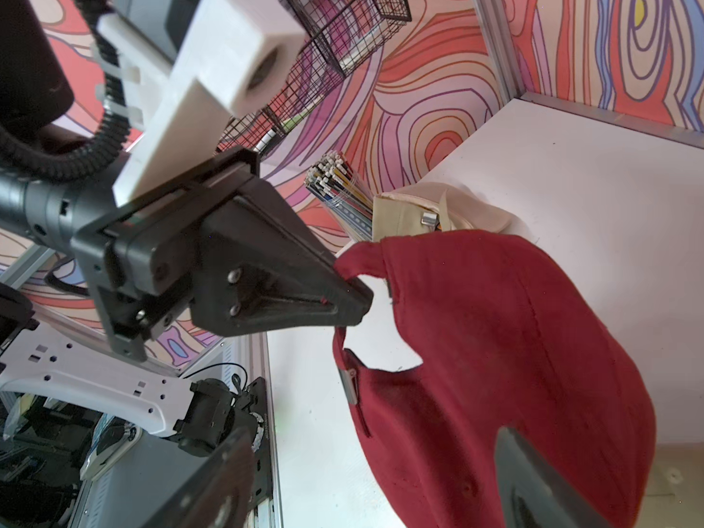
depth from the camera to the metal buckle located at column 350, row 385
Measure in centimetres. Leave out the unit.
16.0
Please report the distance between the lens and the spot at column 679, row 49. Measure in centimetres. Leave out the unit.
36.3
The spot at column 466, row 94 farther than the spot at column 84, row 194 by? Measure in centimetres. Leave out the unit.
50.7
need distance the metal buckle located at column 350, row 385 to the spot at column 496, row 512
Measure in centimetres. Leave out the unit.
7.9
